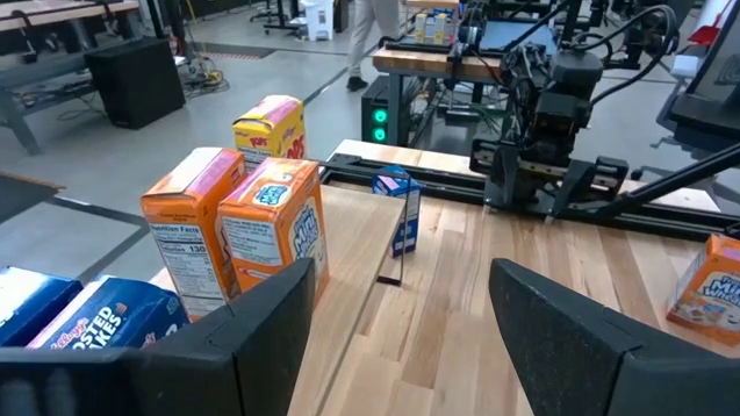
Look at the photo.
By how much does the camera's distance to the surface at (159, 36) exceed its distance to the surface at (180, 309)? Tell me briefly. 325 centimetres, approximately.
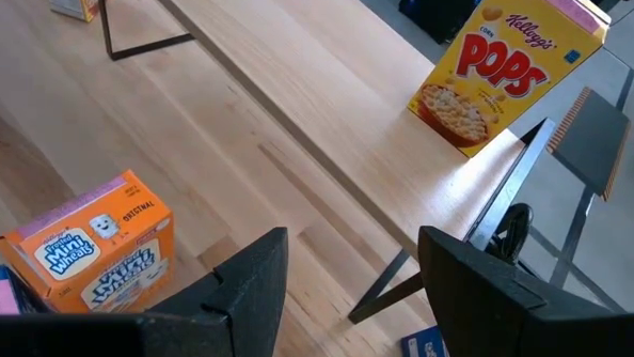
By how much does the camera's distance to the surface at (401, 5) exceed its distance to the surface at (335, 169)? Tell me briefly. 250 centimetres, approximately.
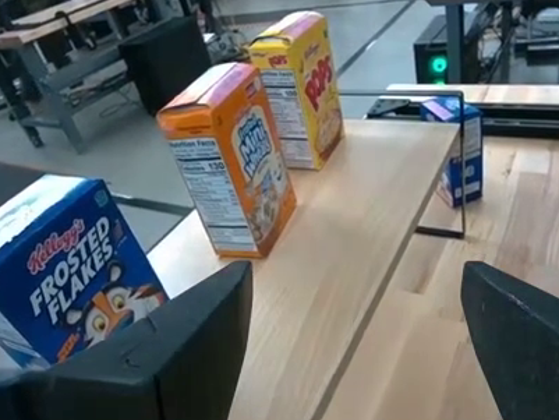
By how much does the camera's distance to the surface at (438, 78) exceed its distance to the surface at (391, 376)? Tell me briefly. 175 centimetres, approximately.
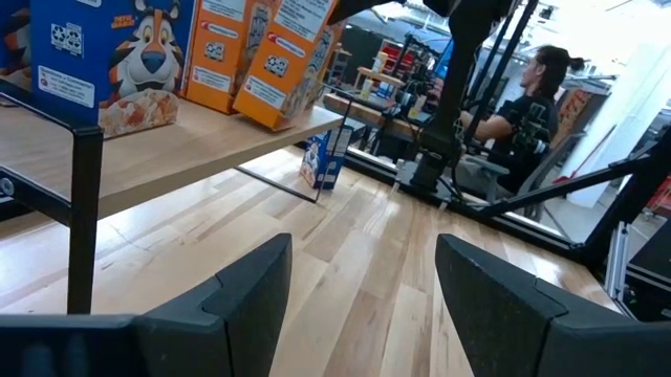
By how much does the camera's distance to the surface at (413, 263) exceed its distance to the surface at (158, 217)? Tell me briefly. 9 centimetres, approximately.
